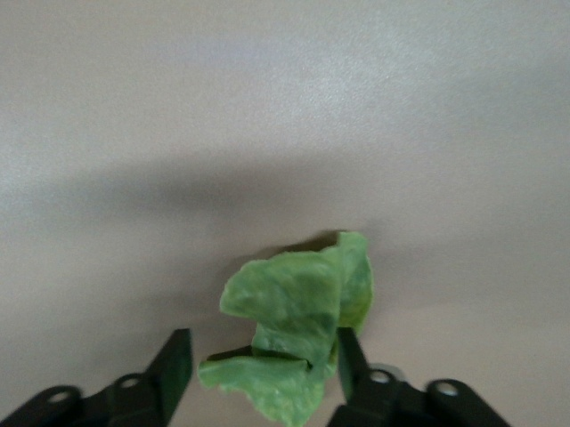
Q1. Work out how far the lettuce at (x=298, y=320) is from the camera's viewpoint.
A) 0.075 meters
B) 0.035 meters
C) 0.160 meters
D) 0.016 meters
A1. C) 0.160 meters

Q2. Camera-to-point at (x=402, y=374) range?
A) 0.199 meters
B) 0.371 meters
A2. A) 0.199 meters

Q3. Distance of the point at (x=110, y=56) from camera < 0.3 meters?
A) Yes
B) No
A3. A) Yes

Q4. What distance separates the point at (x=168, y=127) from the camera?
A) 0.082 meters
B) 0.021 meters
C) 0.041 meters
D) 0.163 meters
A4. D) 0.163 meters

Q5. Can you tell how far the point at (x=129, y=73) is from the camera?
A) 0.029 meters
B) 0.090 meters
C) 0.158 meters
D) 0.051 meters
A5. C) 0.158 meters

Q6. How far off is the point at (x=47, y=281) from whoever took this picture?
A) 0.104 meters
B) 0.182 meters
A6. B) 0.182 meters

